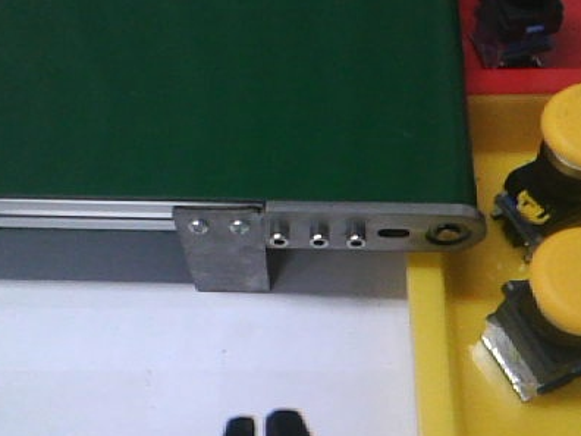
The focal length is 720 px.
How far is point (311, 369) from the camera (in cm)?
30.9
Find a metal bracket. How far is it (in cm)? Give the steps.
Position in the image: (222, 238)
Edges: (184, 248), (264, 248)
Size in the image = 264 - 184 = 80 px
Real size ≈ 3.3 cm
Depth = focal length × real size / size in the image = 720 × 3.3 / 80 = 29.7 cm
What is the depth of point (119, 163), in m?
0.276
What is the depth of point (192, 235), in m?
0.281
